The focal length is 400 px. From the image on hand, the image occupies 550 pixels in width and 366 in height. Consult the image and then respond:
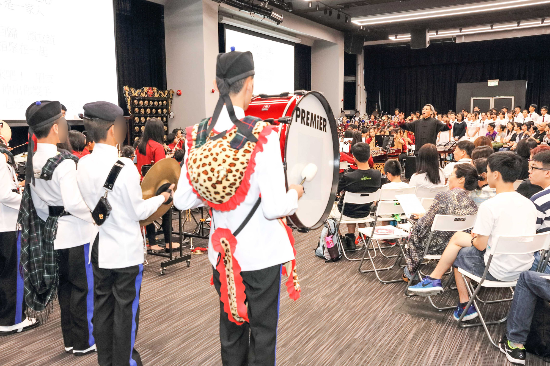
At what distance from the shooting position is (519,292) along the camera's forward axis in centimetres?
245

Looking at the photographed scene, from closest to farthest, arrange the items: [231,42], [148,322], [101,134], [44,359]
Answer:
[101,134], [44,359], [148,322], [231,42]

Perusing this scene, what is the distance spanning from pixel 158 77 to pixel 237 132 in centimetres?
901

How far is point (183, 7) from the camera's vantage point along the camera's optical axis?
30.2 ft

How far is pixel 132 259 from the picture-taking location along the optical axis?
2004 mm

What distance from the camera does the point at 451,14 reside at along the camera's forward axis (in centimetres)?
1112

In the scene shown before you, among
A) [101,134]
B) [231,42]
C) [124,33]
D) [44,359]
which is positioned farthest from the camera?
[231,42]

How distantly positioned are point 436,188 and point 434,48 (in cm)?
1568

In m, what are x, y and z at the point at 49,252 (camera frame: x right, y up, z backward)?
(-1.29, -0.40, -2.30)

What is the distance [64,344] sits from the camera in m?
2.64

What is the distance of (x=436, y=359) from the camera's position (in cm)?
244

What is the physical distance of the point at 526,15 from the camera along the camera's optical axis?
12711 millimetres

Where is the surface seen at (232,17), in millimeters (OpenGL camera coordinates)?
(-1104, 4289, -10383)

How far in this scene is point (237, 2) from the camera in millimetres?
8914

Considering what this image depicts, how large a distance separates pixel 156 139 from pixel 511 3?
10039 mm

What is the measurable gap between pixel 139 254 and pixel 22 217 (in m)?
0.83

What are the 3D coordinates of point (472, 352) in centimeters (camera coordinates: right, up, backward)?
(123, -106, -252)

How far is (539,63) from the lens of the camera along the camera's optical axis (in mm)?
16109

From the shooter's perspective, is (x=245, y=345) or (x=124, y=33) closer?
(x=245, y=345)

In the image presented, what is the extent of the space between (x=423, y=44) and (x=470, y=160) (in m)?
9.30

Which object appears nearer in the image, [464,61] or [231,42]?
[231,42]

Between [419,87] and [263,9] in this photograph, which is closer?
[263,9]

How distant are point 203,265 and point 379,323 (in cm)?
197
